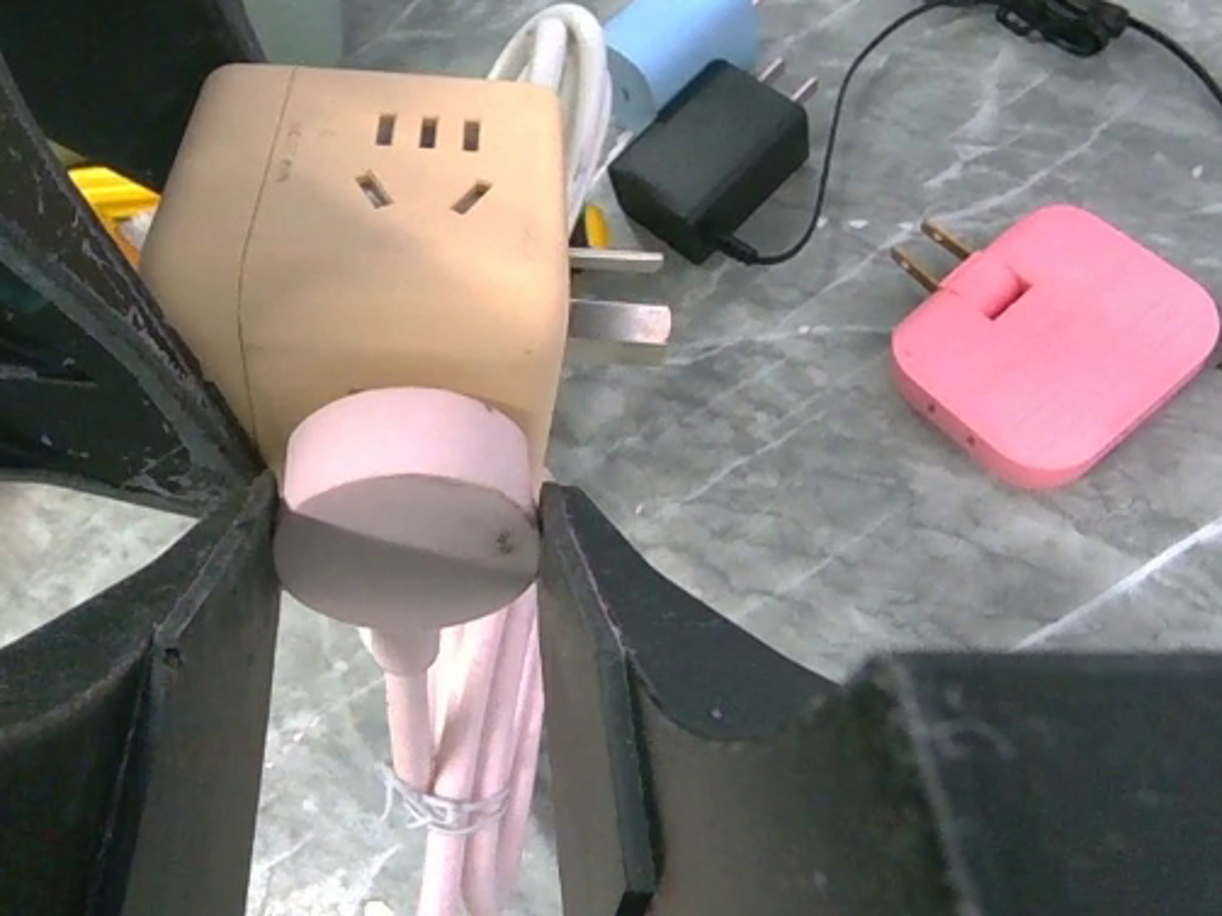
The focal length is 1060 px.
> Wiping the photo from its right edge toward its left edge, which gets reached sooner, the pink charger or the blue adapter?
the pink charger
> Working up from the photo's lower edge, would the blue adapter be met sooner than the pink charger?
no
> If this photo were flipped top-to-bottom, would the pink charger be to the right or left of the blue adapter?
right
